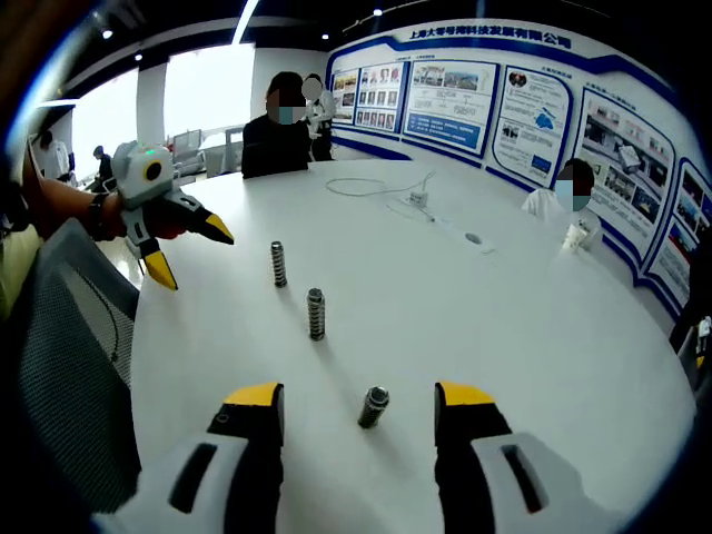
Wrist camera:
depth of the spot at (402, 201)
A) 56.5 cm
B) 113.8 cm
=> A
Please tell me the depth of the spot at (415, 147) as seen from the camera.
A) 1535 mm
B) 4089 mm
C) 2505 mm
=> C
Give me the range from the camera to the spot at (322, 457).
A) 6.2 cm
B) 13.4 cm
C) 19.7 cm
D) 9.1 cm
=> B
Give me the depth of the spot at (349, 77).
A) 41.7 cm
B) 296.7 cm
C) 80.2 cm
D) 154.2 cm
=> B
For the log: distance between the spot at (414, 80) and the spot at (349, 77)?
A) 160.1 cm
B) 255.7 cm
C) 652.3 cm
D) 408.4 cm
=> A
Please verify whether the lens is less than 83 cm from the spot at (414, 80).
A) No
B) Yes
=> A
